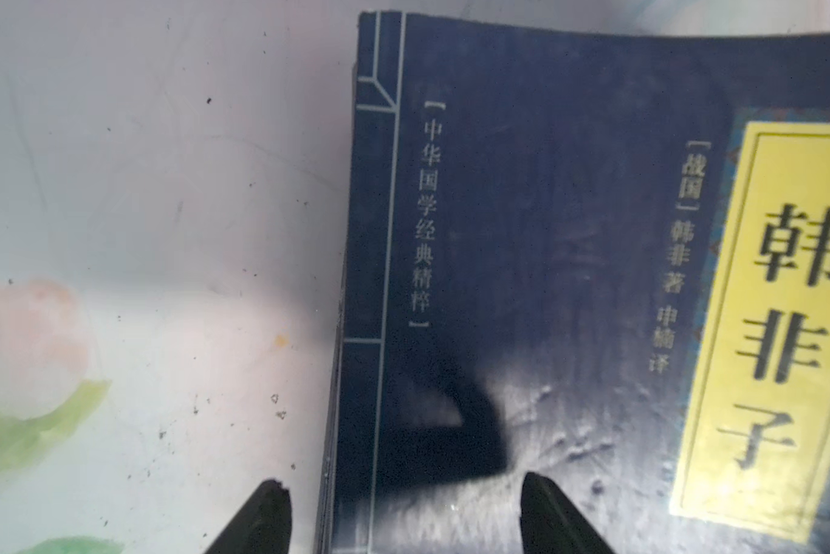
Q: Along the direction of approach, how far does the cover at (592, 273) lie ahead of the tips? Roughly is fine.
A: 3 centimetres.
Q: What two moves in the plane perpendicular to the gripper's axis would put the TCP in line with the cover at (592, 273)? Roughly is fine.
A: Right: 5 centimetres, up: 4 centimetres.
